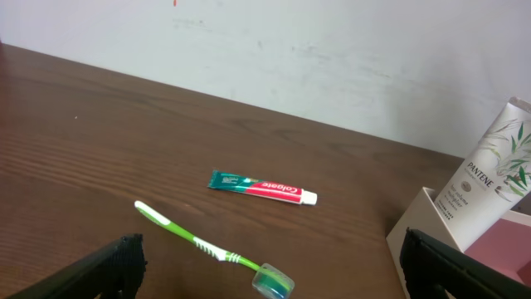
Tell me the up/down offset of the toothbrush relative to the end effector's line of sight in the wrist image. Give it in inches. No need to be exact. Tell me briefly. Shift 6 in down to line up.
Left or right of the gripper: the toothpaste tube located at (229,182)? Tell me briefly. It's left for the toothpaste tube.
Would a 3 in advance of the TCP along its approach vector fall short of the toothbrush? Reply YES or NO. YES
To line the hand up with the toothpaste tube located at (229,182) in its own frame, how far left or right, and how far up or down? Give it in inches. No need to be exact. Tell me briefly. Move 2 in left and 5 in down.
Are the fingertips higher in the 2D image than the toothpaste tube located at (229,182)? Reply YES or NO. NO.
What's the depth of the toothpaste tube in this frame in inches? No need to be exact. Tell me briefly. Estimated at 14 in.
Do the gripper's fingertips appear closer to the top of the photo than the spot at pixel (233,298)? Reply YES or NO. YES.
